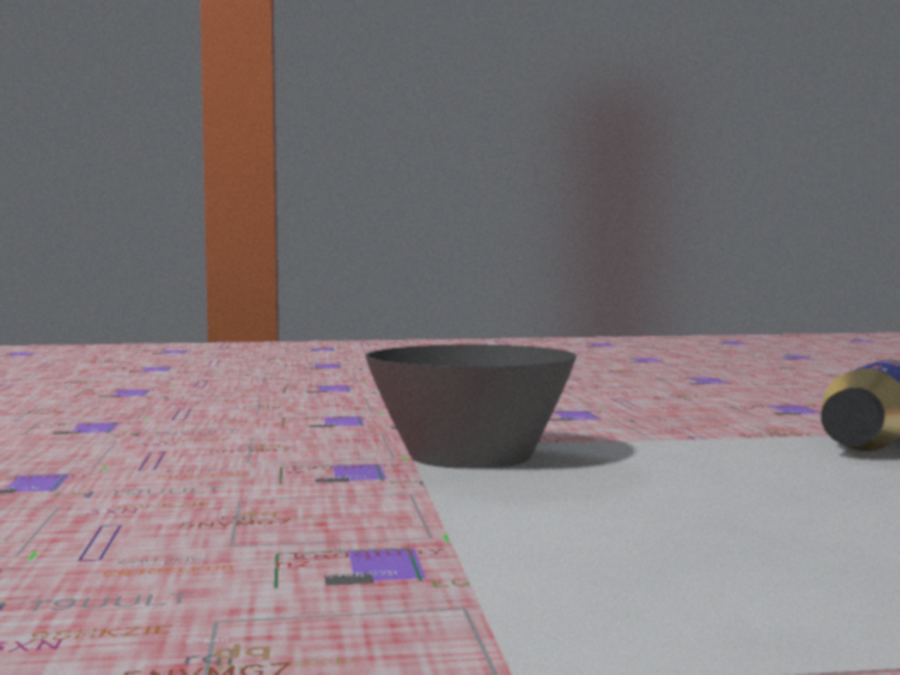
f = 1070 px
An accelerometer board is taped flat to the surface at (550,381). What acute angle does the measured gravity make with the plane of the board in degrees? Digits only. 22
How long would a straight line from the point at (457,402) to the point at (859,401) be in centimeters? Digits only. 21.4
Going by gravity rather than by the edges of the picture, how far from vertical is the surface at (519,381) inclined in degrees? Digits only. 21
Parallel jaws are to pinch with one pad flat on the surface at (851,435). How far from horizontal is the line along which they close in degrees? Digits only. 0
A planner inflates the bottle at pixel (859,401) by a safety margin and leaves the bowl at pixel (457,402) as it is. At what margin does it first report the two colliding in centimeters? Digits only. 13.4
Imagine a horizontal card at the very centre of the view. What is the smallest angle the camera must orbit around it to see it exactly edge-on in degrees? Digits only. 5
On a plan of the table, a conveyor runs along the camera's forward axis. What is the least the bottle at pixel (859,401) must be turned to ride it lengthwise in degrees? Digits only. 34
